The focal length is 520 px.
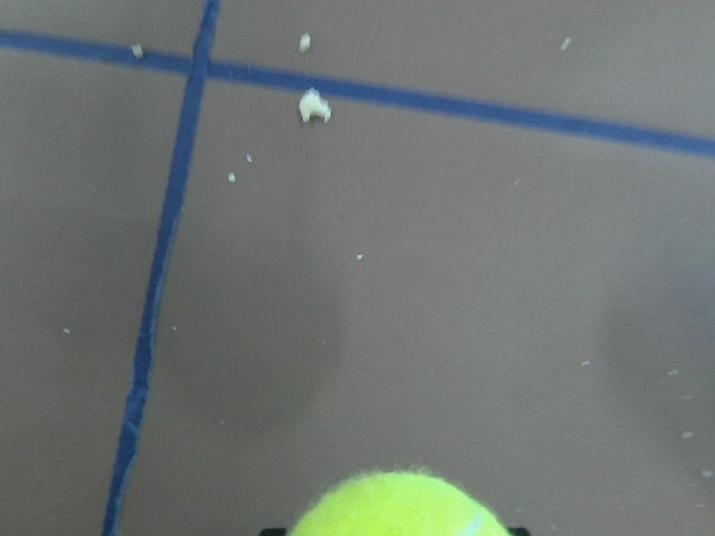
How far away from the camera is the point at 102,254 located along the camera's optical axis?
0.257 meters

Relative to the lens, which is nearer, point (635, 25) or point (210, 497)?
point (210, 497)

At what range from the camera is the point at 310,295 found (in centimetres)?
25.8

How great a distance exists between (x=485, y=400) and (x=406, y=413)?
40 millimetres

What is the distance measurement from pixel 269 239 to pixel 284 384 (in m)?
0.072

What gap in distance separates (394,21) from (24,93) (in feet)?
0.637

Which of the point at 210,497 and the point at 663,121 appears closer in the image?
the point at 210,497

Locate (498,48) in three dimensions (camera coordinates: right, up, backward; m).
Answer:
(0.074, 0.116, -0.272)

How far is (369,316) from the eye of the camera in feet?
0.844

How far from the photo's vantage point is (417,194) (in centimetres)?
26.4

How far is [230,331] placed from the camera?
25.5 cm

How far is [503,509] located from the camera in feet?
0.822

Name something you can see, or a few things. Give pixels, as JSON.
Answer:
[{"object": "ball", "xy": [400, 504]}]

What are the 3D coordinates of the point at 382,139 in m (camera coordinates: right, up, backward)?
(0.013, 0.067, -0.266)

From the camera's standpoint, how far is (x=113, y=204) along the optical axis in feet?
0.850

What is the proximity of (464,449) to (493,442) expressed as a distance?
0.048ft

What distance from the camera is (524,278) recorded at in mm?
261
